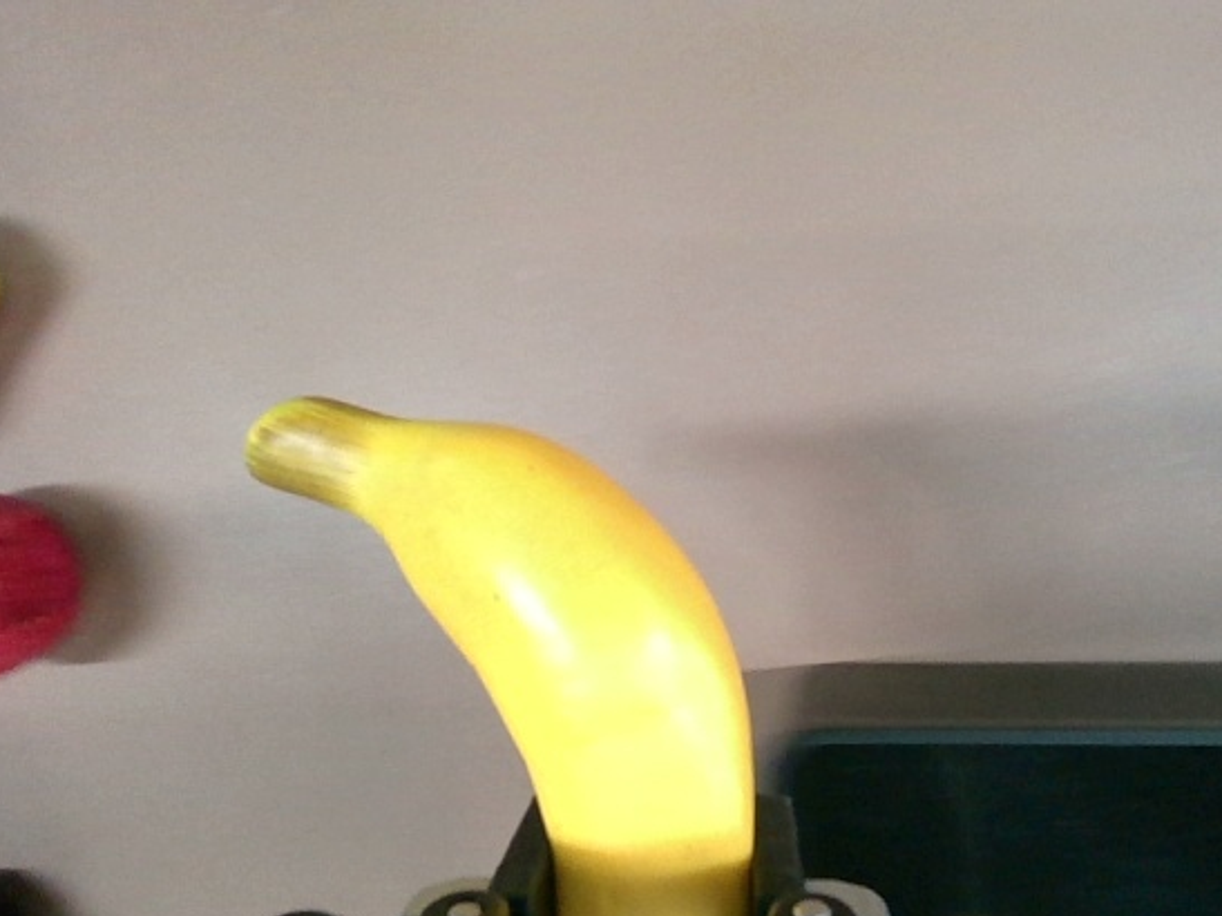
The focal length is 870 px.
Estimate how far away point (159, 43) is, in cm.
31.0
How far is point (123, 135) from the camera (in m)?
0.315
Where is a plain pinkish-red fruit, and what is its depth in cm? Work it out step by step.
Position in the image: (32, 552)
Edges: (36, 506), (36, 655)
Size in pixels = 655 − 506 = 149 px
Physical size ≈ 5.6 cm
Distance from the camera = focal length × physical size ÷ size in pixels = 870 × 5.6 ÷ 149 = 32.7 cm
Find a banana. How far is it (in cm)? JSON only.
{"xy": [584, 619], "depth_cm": 13.1}
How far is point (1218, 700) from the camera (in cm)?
29.9
